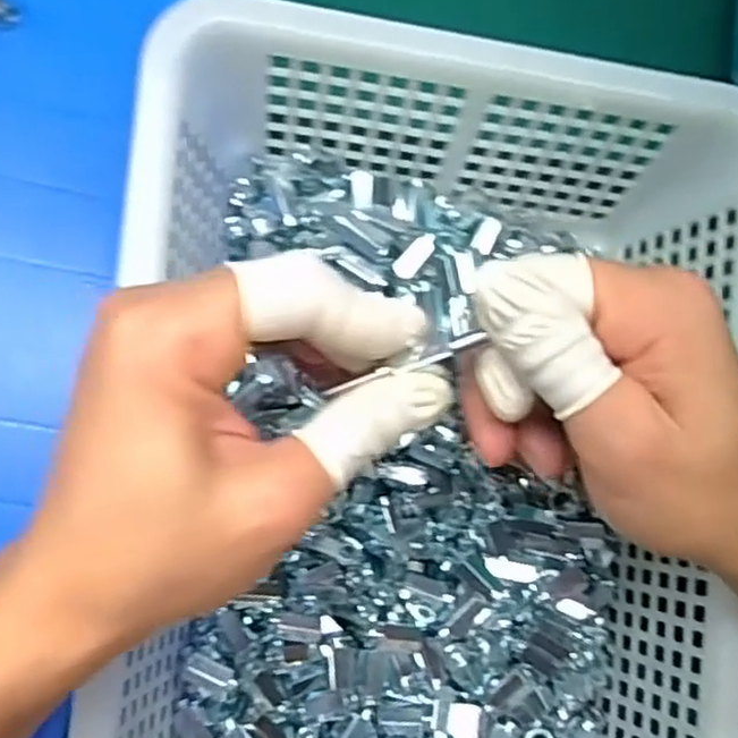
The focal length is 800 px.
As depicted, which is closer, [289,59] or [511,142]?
[289,59]

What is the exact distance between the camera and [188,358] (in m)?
0.185

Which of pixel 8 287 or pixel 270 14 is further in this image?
pixel 8 287

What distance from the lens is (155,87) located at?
0.910 feet

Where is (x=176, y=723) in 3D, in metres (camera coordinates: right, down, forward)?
(-0.077, 0.142, 0.307)

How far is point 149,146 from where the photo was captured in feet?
0.912

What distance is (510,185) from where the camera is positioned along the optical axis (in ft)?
1.162

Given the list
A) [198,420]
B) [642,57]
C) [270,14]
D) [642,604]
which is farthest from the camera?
[642,57]

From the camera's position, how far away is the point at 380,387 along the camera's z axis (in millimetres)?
215

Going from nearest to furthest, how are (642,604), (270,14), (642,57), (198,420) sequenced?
(198,420), (270,14), (642,604), (642,57)

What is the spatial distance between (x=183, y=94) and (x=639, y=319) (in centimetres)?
17.4

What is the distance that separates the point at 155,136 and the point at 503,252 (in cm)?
15.0

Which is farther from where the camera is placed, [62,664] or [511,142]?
[511,142]

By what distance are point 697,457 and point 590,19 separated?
0.324 meters

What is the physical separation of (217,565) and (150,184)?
0.475 feet

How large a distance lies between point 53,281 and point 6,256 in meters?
0.021

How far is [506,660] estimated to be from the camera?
30.9cm

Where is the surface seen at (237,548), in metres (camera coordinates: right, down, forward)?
(-0.032, 0.044, 0.192)

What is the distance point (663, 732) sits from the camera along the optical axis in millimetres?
298

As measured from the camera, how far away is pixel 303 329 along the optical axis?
0.647 ft

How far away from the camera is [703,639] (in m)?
0.287

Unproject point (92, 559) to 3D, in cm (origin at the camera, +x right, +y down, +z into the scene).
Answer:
(-6.5, 4.5, 18.6)

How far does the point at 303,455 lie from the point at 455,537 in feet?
0.470
